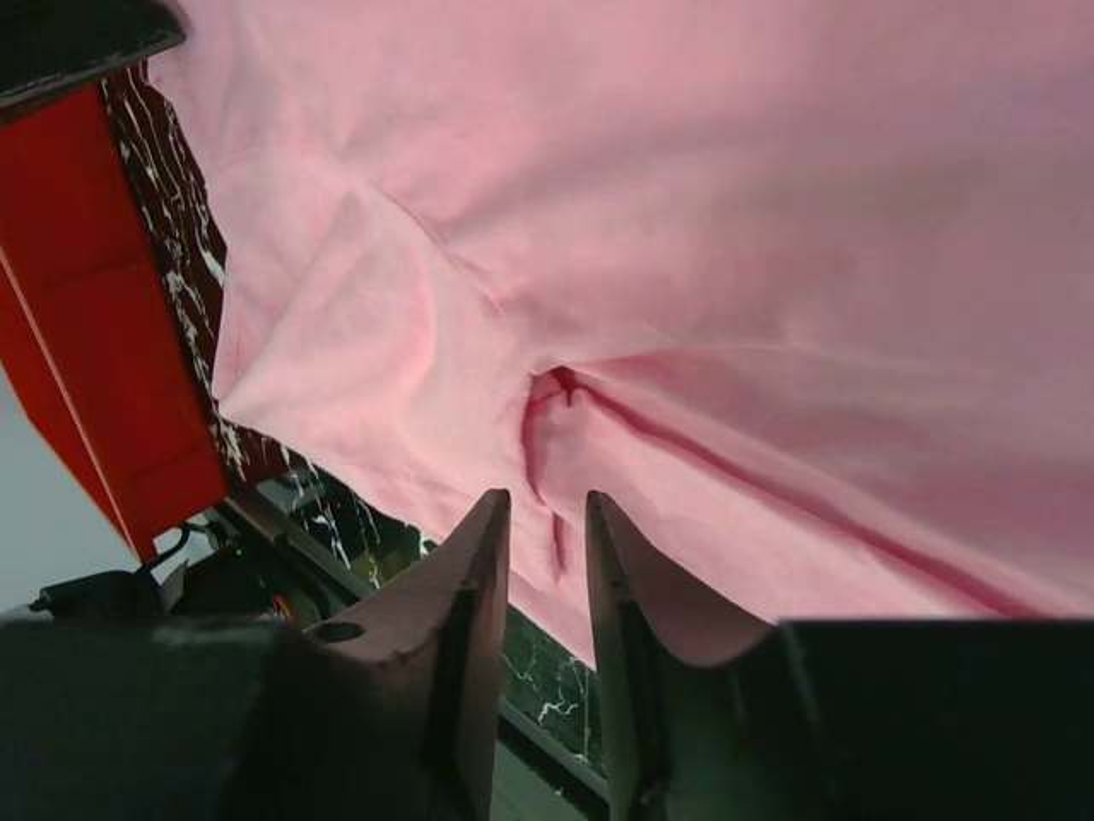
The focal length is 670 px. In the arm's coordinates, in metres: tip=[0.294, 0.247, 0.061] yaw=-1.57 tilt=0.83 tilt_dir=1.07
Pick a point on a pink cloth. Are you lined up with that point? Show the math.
Pink cloth: pixel (739, 265)
Going straight down, the gripper lands at: (671, 425)
Gap right in the image ≈ 0.018 m
Gap up in the image ≈ 0.049 m
Image right, in the arm's axes = (cos(yaw), sin(yaw)) = (cos(-1.57), sin(-1.57)) = (0.001, -1.000)
Image up, in the arm's axes = (-sin(yaw), cos(yaw)) = (1.000, 0.001)
Move = gap right × image right + gap up × image up = 0.018 × (0.001, -1.000) + 0.049 × (1.000, 0.001) = (0.049, -0.018) m
Target = tip + move = (0.294, 0.247) + (0.049, -0.018) = (0.343, 0.229) m
Length of the move = √(0.049² + (-0.018)²) = 0.052 m
Lined up (within 0.02 m)? 0.052 ≥ 0.02, so no
